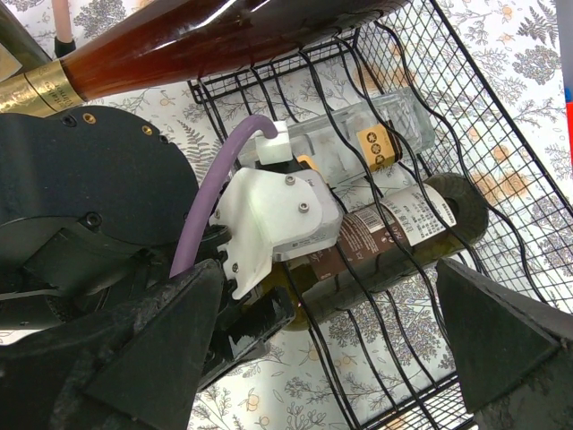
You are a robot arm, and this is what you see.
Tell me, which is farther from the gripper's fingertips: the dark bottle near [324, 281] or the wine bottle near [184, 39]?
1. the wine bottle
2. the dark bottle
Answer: 1
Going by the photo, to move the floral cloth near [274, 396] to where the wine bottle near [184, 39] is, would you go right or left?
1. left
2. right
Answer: 1
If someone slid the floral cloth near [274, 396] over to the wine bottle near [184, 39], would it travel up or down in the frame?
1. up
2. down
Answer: 1
